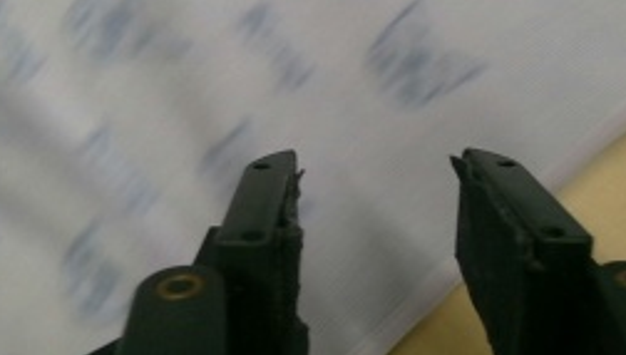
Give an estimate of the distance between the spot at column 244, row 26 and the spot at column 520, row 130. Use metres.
0.090

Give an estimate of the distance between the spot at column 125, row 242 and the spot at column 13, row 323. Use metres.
0.036

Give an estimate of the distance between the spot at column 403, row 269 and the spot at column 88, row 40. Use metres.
0.117

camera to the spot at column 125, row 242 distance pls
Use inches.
6.2

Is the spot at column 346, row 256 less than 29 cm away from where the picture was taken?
Yes

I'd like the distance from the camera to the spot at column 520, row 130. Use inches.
6.2

